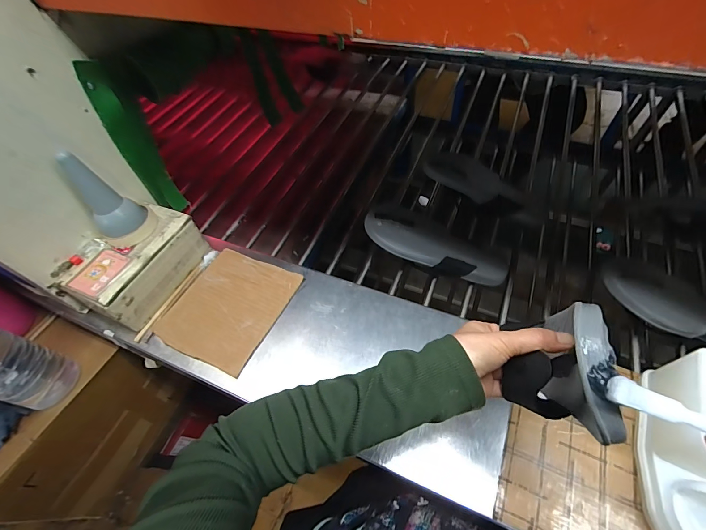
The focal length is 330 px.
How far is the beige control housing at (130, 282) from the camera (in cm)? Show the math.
Edges: (183, 213), (96, 312)
Actual size ~ 23.4 cm
Size in pixels = sqrt((183 - 96)**2 + (312 - 213)**2) = 132 px
Distance from the camera = focal length * actual size / size in pixels = 330 * 23.4 / 132 = 58.5 cm
